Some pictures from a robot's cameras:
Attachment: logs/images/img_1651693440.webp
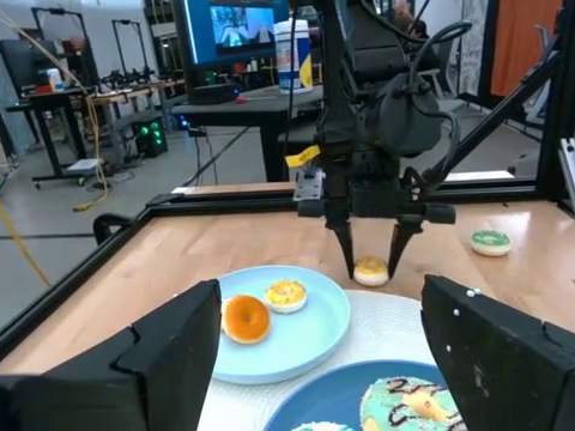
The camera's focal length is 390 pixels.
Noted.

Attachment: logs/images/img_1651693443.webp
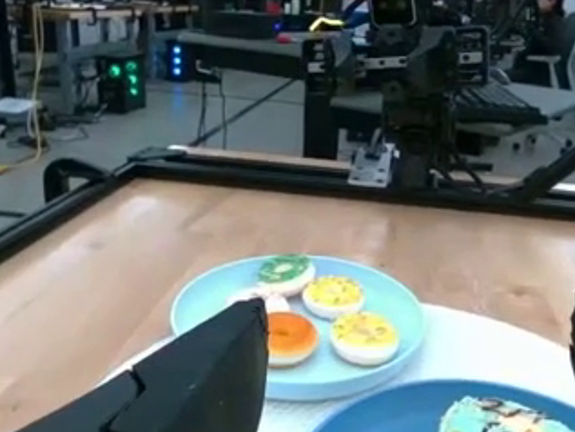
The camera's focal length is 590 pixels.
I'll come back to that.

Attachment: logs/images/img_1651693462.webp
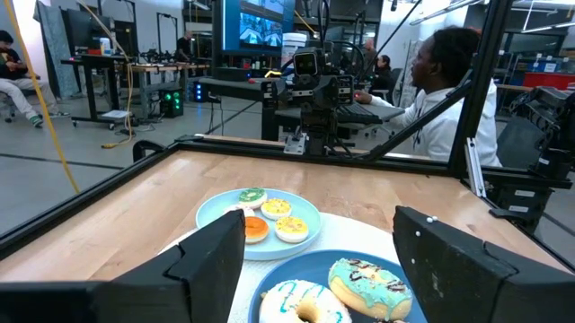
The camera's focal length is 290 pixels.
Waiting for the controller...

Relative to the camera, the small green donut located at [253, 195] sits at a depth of 0.50 meters.
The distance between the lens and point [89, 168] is 2.65 meters.
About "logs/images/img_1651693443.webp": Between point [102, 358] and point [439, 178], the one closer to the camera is point [102, 358].
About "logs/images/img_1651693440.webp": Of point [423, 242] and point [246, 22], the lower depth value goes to point [423, 242].
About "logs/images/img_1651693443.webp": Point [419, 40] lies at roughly 0.55 meters from the camera.
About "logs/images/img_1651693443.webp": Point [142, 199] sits 0.74 meters from the camera.
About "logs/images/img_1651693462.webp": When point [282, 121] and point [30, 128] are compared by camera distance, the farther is point [30, 128].
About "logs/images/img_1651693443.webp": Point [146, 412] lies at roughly 0.07 meters from the camera.
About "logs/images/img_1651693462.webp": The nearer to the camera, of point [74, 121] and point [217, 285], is point [217, 285].
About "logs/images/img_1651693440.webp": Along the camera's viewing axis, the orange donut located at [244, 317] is 0.40 meters out.
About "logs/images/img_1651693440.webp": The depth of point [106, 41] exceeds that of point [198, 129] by 3.42 meters.
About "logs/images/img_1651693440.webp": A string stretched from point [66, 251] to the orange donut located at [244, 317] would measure 2.60 meters.
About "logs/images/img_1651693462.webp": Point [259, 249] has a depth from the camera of 0.39 meters.
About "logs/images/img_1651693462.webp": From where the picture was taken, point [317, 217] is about 0.46 meters away.
